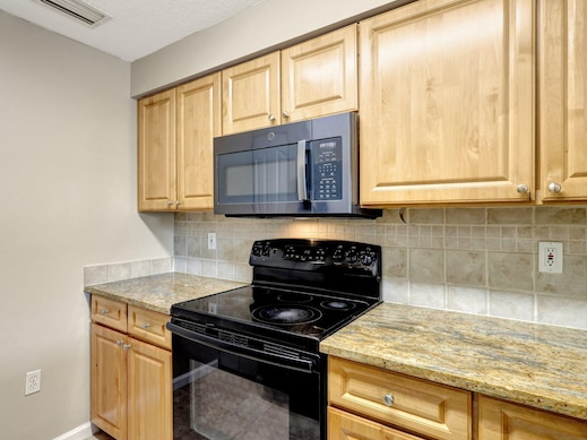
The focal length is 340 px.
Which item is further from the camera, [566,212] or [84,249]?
[84,249]

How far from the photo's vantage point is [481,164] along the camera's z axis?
1.18m

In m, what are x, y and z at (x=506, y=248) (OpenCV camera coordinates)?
(0.85, 0.12, 1.41)

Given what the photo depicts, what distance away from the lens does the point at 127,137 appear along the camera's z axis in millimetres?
2192

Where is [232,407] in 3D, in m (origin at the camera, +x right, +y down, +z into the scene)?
(-0.26, 0.77, 1.36)

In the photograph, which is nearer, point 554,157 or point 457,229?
point 554,157

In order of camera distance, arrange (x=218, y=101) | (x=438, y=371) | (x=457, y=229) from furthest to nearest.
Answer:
1. (x=218, y=101)
2. (x=457, y=229)
3. (x=438, y=371)

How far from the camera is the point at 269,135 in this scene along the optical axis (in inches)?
61.8

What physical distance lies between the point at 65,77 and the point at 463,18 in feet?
6.62

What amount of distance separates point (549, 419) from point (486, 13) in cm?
121

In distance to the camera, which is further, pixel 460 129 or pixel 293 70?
pixel 293 70

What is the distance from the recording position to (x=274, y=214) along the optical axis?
1.59m

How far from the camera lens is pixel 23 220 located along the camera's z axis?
1.68m

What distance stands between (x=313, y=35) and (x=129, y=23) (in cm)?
101

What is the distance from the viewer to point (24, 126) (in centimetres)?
169

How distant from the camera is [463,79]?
1205mm

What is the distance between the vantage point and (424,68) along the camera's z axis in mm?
1267

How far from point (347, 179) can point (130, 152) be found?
1.60 metres

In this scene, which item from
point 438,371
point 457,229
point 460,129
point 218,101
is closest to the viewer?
point 438,371

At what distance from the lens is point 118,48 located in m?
2.00

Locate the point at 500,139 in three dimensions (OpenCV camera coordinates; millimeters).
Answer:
(674, -263, 1155)

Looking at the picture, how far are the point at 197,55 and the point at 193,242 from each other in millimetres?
1214

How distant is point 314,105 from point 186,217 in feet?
4.53
